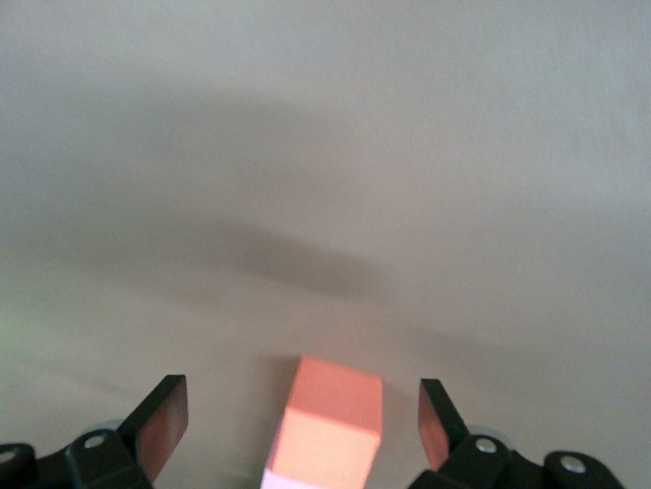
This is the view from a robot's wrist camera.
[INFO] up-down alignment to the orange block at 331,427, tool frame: Down: 0.052 meters
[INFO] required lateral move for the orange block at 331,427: Right
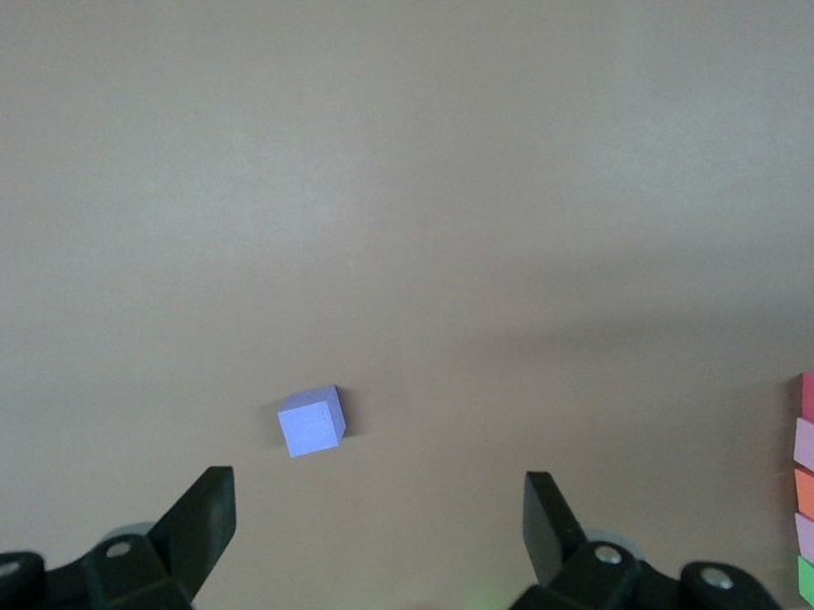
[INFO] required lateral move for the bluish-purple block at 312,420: Left
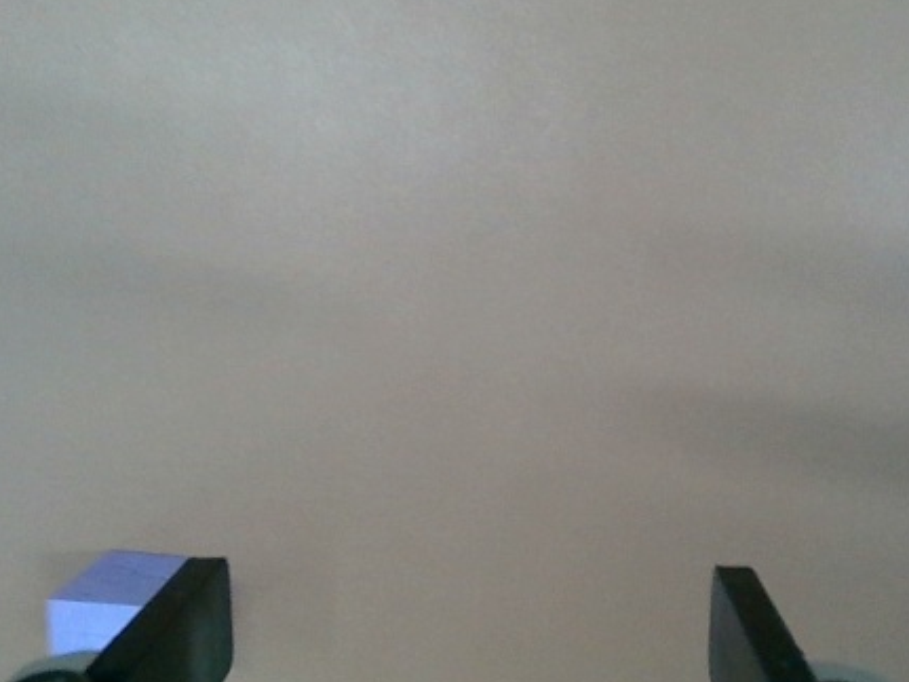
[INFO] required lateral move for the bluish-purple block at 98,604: Left
